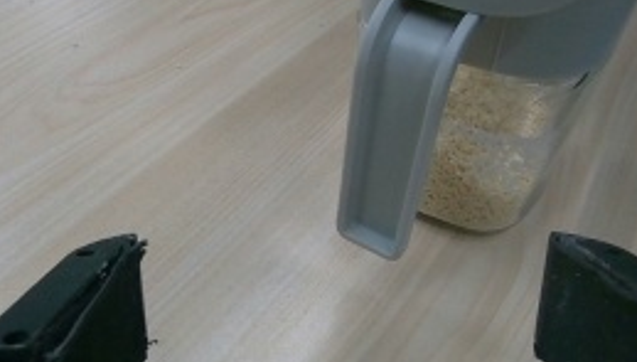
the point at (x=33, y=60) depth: 27.2 centimetres.
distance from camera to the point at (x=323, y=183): 21.6 centimetres.
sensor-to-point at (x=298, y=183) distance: 21.5 centimetres.
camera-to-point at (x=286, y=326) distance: 17.1 centimetres.
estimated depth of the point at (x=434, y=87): 12.5 centimetres.
